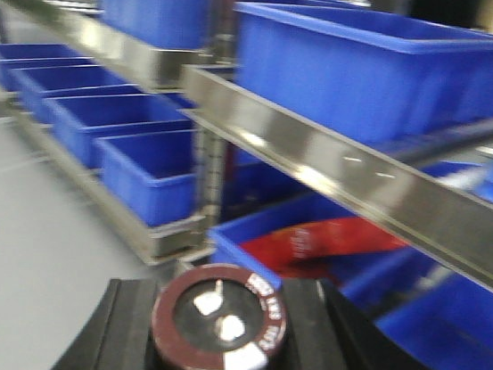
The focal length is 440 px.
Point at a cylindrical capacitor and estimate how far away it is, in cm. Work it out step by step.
Position in the image: (219, 316)
Edge pixels: (154, 341), (283, 341)
Size in the image = 283 - 154 = 129 px
True size ≈ 2.8 cm
Distance = focal length * true size / size in the image = 440 * 2.8 / 129 = 9.6 cm
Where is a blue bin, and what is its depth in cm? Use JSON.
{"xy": [380, 77], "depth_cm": 64.2}
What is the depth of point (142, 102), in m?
1.885
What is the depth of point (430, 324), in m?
0.986
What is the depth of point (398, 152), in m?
0.666
